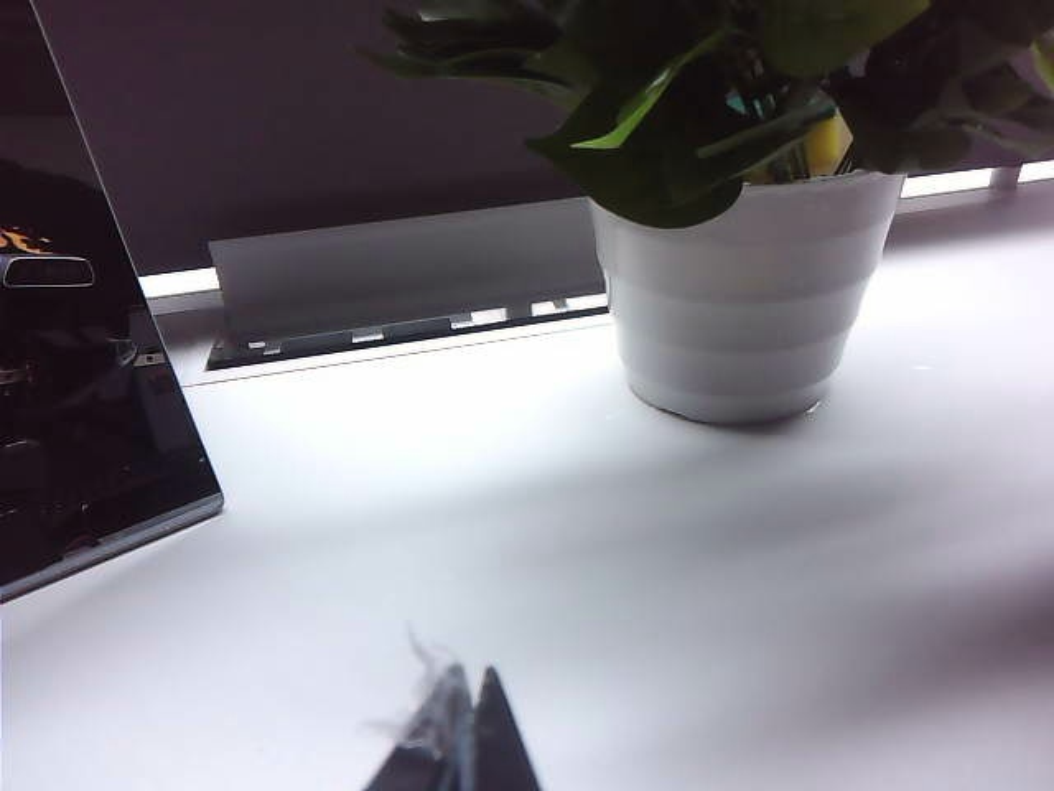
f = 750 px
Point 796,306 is 2.8 in above the table.
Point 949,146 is 6.3 in above the table.
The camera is 8.5 in above the table.
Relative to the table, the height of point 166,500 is 0.6 in.
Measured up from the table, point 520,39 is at 7.6 in.
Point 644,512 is 0.0 in above the table.
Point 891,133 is 6.4 in above the table.
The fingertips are 5.4 in off the table.
